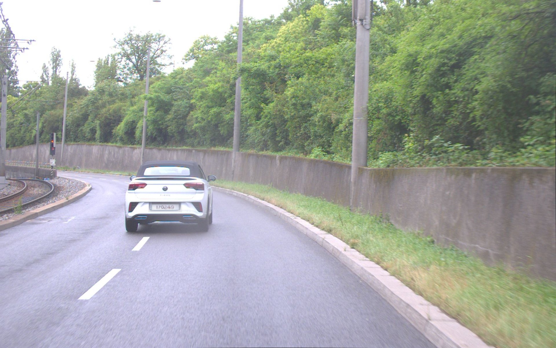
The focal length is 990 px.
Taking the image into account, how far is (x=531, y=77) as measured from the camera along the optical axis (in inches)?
599

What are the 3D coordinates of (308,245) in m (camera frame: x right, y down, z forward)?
(0.58, 1.33, 17.69)

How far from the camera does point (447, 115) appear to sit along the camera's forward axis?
64.1ft

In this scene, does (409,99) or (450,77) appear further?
(409,99)

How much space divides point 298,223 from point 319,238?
14.7ft

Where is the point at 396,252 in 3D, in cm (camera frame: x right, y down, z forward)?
(164, 110, 1350)

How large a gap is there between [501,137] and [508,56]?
4.69ft

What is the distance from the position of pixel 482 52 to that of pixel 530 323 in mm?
10515

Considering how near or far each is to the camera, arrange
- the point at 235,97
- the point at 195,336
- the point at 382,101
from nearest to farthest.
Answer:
the point at 195,336 → the point at 382,101 → the point at 235,97

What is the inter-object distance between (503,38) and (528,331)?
1075 centimetres

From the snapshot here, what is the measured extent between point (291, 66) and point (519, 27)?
37.9m

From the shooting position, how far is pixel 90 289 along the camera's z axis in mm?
11518

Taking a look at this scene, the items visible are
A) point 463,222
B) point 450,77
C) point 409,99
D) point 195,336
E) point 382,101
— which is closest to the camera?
point 195,336

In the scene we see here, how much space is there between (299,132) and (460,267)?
3316cm

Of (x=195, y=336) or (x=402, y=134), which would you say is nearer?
(x=195, y=336)

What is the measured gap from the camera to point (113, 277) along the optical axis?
41.9ft

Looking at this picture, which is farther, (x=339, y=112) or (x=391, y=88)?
(x=339, y=112)

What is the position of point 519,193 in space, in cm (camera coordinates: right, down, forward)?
(285, 27, 1164)

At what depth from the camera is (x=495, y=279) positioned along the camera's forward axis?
427 inches

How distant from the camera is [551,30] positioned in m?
15.1

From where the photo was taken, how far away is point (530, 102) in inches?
637

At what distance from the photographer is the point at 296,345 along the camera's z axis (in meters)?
8.21

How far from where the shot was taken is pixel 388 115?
25.6 meters
